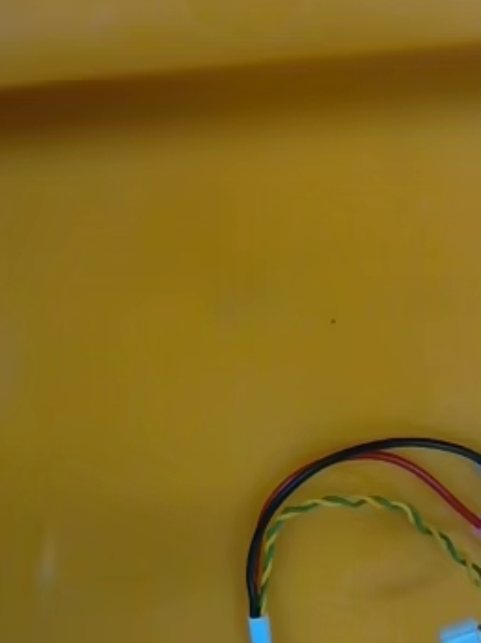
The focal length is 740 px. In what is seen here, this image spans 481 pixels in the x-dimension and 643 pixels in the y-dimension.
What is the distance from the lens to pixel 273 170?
135mm

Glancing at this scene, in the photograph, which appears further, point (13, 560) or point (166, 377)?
point (13, 560)

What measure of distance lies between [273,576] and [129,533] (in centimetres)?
3.5

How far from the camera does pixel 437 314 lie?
0.144m

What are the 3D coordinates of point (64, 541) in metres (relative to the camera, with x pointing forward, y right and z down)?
(0.171, -0.040, 0.051)

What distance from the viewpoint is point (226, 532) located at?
0.168m

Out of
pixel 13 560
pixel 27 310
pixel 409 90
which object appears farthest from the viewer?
pixel 13 560

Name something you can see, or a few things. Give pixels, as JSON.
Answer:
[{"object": "cable", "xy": [373, 500]}]

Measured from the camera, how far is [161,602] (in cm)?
17.7

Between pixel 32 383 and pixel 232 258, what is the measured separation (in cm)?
5.0

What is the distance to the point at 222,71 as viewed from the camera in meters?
0.128

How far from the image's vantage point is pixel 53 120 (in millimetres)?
133

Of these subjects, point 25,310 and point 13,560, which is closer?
point 25,310

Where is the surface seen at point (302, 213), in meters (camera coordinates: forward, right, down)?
(0.138, 0.012, -0.020)

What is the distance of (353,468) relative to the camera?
0.522 ft

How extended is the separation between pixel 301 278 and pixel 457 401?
43 mm

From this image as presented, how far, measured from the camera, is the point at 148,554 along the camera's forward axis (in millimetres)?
171
